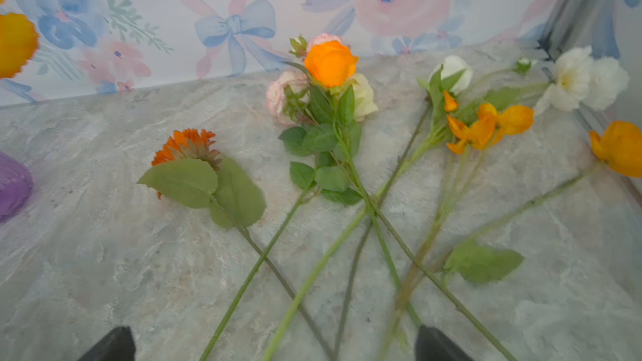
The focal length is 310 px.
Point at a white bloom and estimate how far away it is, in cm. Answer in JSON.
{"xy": [565, 93], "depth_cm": 38.8}
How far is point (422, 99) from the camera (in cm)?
46.9
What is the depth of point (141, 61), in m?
0.599
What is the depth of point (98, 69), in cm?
62.3
